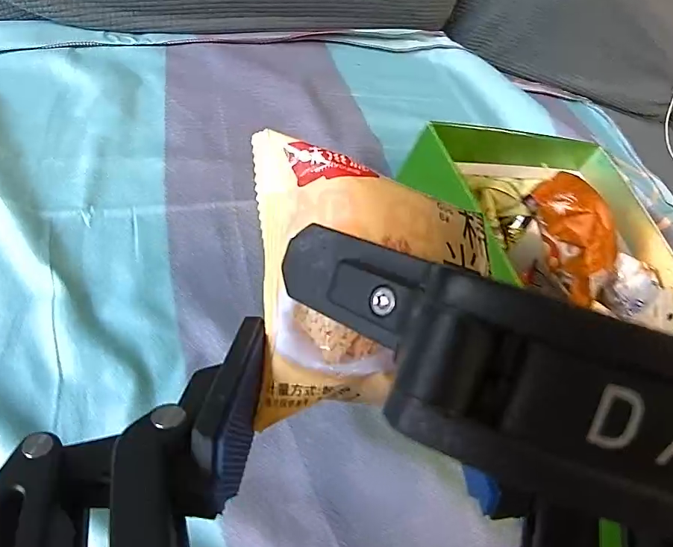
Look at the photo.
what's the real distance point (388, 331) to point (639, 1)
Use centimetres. About 71.9 cm.
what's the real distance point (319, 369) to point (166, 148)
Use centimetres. About 24.1 cm.
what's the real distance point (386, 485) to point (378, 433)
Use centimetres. About 2.8 cm.
